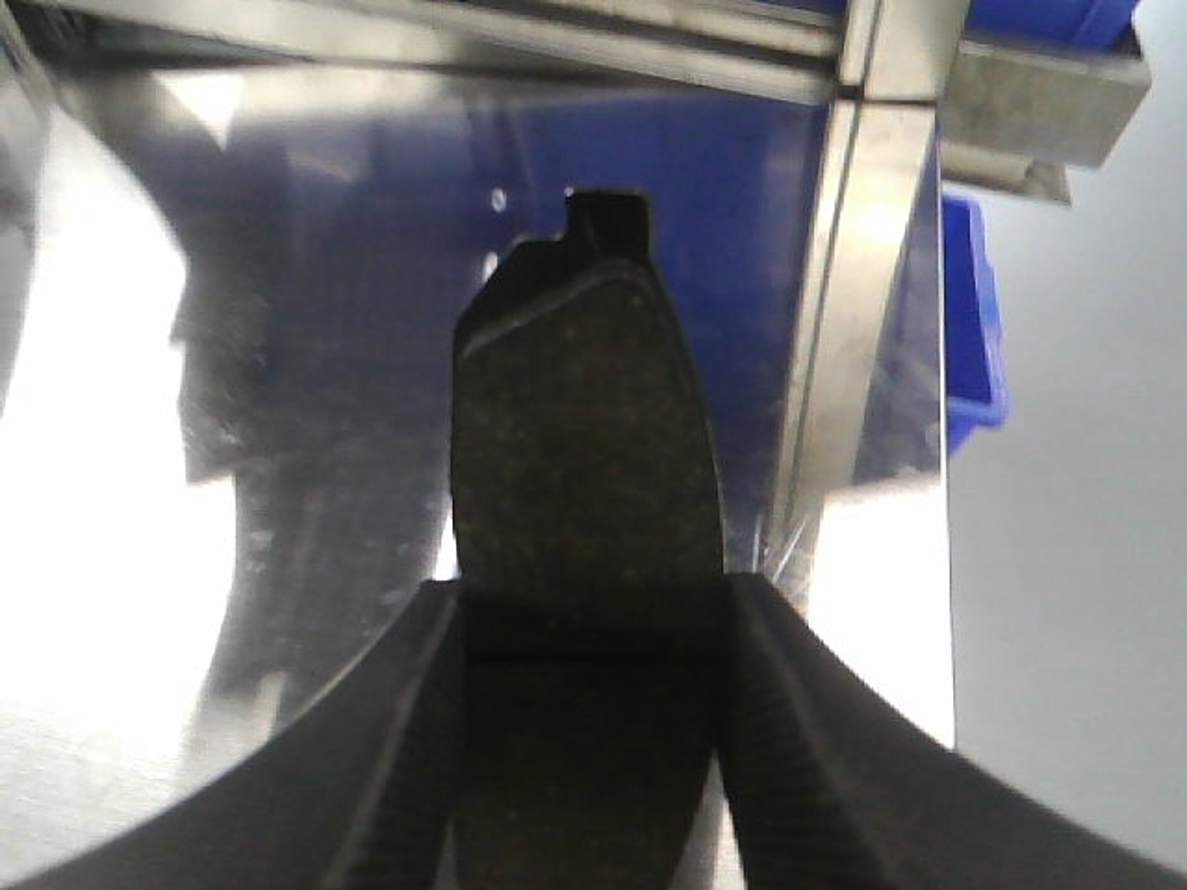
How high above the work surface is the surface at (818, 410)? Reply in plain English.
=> The surface at (818, 410) is 0.0 centimeters above the work surface.
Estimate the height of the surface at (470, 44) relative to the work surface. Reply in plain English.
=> The surface at (470, 44) is 1.7 centimeters above the work surface.
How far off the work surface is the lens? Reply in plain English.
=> The camera is 33.2 centimeters above the work surface.
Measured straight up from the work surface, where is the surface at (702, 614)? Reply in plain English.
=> The surface at (702, 614) is 22.7 centimeters above the work surface.
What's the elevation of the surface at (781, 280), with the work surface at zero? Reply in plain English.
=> The surface at (781, 280) is 0.0 centimeters above the work surface.
